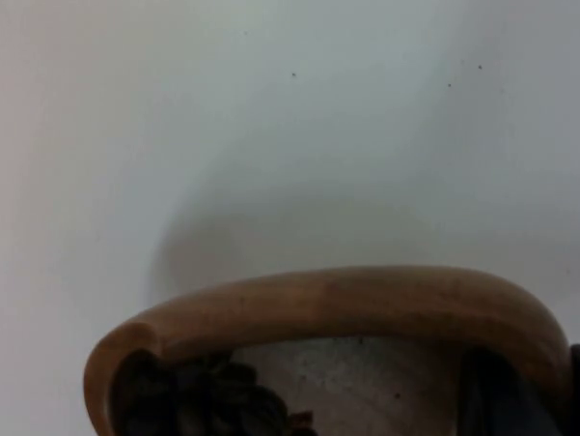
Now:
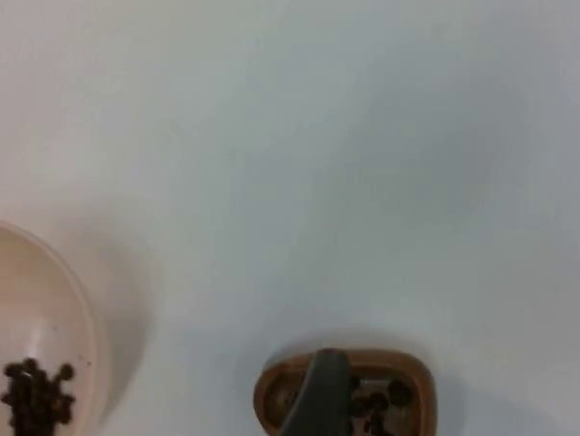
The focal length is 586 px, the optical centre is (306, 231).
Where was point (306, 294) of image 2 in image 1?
[252, 107]
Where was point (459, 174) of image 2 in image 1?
out of view
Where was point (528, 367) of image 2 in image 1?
out of view
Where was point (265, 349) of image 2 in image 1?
[168, 230]
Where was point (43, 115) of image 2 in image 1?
out of view
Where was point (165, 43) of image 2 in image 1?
out of view
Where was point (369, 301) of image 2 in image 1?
[394, 121]
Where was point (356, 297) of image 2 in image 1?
[366, 113]
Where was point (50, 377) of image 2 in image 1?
out of view
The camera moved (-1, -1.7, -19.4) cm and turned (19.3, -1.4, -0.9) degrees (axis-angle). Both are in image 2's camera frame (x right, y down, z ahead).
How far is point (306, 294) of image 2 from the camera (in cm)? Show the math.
Match in image 1: (252, 107)
Lens distortion: small
Without the rotation = (252, 107) rotated by (-19.3, 1.4, 0.9) degrees = (268, 306)
Parallax in x = 268 − 306 = -38 px
Pixels from centre = 268 − 306 = -38 px
Depth = (focal length × move right − pixels from centre × move ahead) ÷ parallax = (586 × (-1) − (-38) × (-19.4)) ÷ (-38) = (-586 − 737.2) ÷ (-38) = -1323.2 ÷ (-38) = 34.8 cm
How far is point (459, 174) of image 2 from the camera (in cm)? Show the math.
Match in image 1: out of view, so can't triangulate
Estimated depth ≈ 36.1 cm
